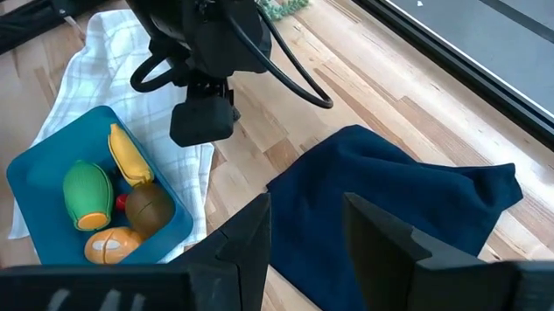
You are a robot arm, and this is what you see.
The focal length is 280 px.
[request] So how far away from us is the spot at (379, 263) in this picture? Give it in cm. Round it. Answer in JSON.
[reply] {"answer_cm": 7}
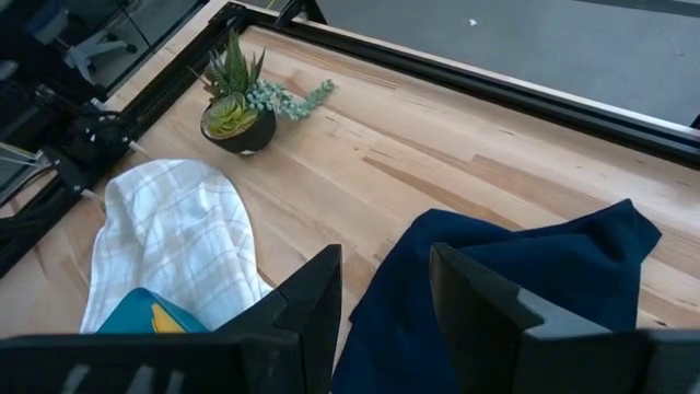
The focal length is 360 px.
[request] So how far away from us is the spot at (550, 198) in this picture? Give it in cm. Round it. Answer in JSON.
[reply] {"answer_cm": 35}
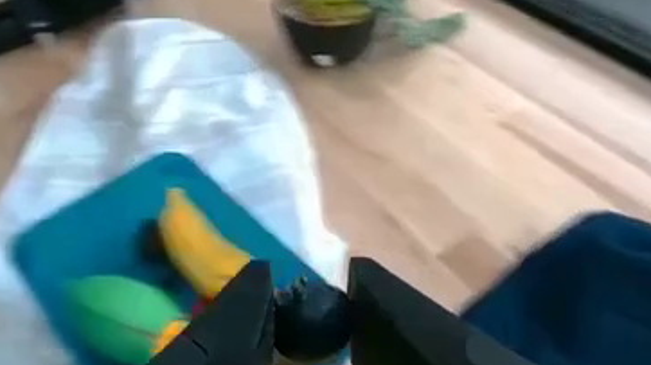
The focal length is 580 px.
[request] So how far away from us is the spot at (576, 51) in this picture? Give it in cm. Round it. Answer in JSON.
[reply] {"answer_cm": 58}
